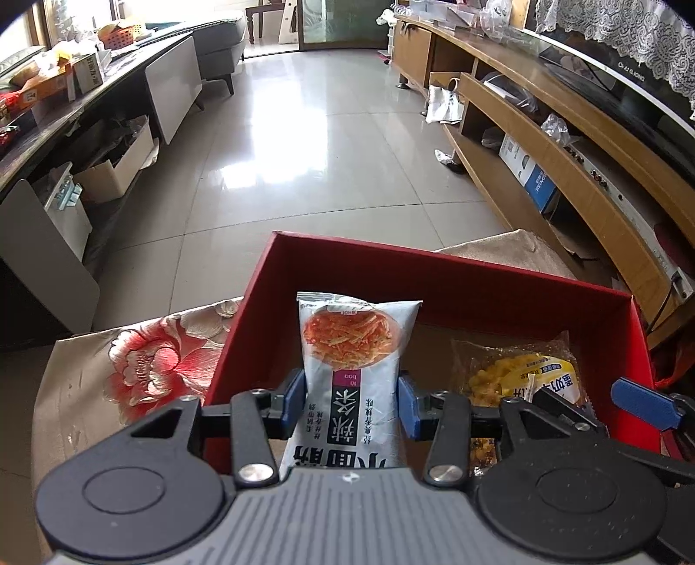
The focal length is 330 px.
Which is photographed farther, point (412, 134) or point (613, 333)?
point (412, 134)

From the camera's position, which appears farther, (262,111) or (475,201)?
(262,111)

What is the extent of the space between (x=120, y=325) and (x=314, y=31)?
7.537 ft

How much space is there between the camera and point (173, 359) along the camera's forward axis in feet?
0.722

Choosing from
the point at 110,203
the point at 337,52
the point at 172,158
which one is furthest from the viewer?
the point at 337,52

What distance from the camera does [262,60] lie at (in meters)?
1.634

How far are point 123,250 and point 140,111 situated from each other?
0.383 metres

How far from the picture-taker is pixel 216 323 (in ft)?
0.782

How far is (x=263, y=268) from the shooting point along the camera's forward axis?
7.38 inches

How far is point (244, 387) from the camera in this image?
172 millimetres

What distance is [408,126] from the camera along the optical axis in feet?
3.267

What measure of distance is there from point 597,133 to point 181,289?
2.442ft

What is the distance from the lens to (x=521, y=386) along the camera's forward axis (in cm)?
16.8

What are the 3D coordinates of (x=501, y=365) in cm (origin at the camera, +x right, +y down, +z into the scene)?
(9.0, 3.8, 17.7)

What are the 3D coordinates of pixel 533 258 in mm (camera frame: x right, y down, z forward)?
(179, -42, 279)

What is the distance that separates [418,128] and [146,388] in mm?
1096

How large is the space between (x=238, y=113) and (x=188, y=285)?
86.8 centimetres

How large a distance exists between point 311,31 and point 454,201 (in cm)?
198.8

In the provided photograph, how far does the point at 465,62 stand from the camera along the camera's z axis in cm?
83.5

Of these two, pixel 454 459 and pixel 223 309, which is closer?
pixel 454 459

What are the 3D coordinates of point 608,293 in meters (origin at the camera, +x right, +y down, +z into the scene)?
(0.186, -0.006, 0.180)

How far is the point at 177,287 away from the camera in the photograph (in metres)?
0.585

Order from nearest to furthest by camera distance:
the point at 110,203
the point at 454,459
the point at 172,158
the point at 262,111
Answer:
the point at 454,459 < the point at 110,203 < the point at 172,158 < the point at 262,111
